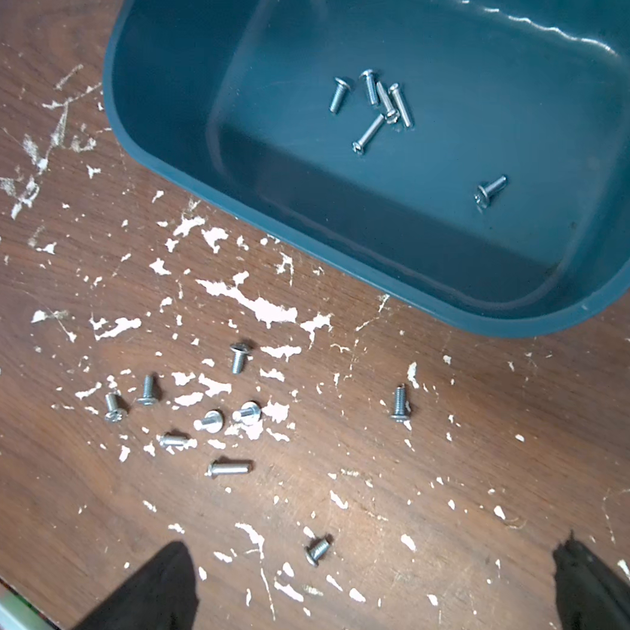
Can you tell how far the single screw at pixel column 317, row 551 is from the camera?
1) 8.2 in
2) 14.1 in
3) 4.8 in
1
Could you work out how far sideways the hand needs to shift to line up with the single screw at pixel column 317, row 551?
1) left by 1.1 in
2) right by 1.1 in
1
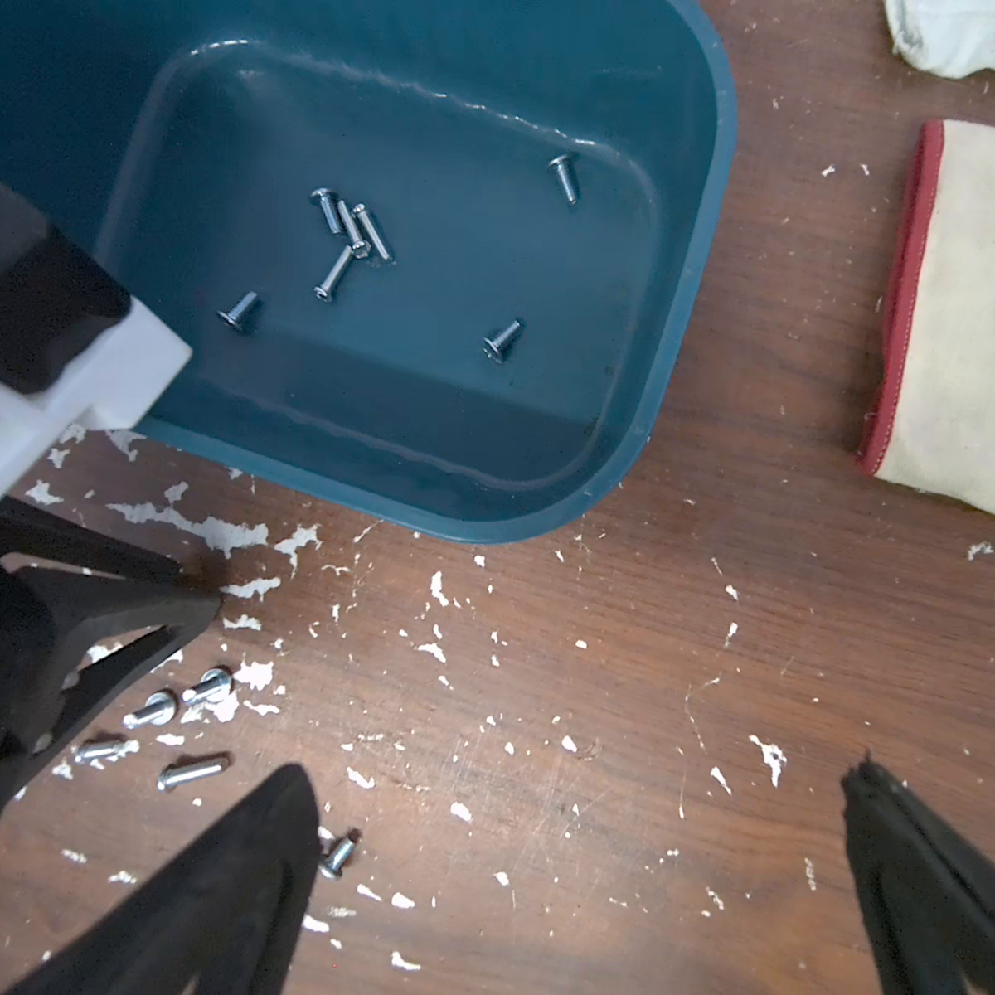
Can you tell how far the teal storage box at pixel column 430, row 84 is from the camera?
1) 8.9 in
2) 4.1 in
1
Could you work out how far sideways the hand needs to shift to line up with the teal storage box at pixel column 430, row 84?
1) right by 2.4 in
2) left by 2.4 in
2
